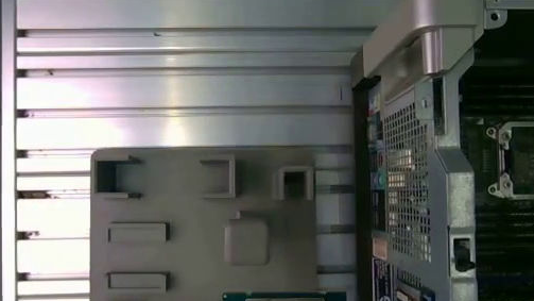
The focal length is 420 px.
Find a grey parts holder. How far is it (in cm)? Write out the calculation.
Pixel: (193, 224)
Edges: (91, 257), (317, 256)
Size in pixels = sqrt((317 - 91)^2 + (257 - 256)^2) = 226 px
Physical size ≈ 21.8 cm
Distance from the camera = focal length * physical size / size in pixels = 420 * 21.8 / 226 = 40.5 cm
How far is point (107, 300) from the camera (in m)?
0.40
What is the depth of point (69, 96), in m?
0.41
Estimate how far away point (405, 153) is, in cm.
31.8
